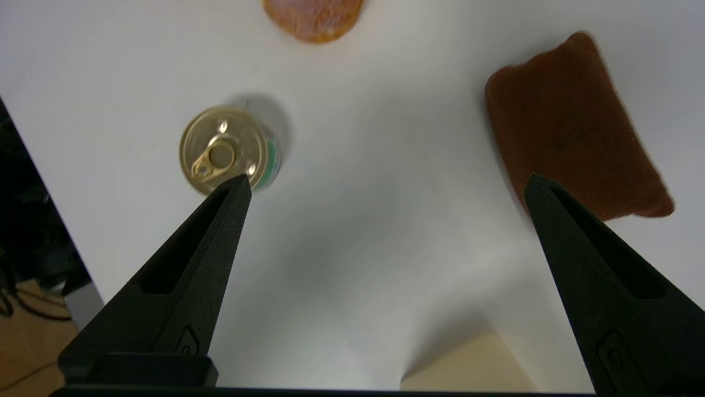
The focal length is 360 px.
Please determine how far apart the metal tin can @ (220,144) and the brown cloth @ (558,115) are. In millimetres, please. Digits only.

222

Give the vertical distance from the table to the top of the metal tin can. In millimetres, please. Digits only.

38

